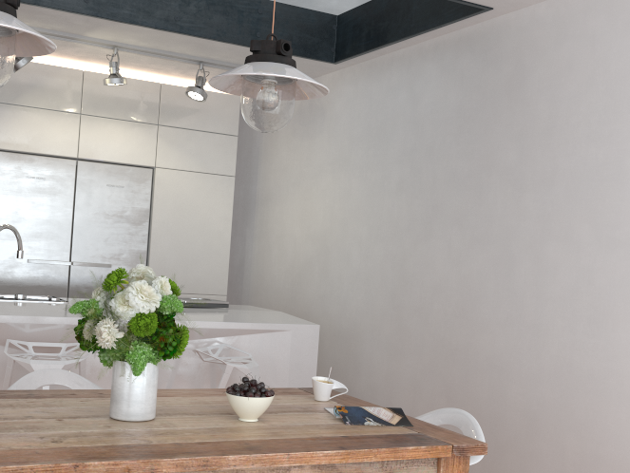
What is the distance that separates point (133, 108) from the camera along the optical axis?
19.9 ft

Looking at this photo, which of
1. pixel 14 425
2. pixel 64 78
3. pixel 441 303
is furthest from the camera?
pixel 64 78

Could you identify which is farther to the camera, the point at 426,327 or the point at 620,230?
the point at 426,327

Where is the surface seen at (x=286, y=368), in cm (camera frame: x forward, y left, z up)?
(454, 15, -71)

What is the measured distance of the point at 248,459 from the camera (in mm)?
2051

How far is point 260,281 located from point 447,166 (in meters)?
2.38

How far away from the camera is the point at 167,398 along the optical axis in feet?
9.05

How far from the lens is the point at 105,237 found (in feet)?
19.7

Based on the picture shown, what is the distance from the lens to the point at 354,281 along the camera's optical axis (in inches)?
208

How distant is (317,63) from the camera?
5520 mm

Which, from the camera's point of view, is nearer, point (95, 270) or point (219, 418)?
point (219, 418)

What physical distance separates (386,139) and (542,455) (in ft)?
7.02

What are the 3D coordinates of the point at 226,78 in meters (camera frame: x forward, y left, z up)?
(2.64, 0.28, 0.49)

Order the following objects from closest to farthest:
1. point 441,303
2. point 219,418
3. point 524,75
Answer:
point 219,418, point 524,75, point 441,303

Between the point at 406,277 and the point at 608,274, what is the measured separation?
4.79 ft

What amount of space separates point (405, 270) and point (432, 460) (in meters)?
2.48

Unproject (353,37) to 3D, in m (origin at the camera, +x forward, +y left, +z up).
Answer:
(5.26, -0.24, 1.23)

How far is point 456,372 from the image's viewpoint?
4.34 metres

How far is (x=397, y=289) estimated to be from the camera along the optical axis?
4.87 m

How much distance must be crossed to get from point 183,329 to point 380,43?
9.87ft

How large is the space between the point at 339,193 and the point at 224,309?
1.17 m

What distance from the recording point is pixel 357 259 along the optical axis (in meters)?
5.28

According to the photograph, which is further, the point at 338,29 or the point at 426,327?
the point at 338,29
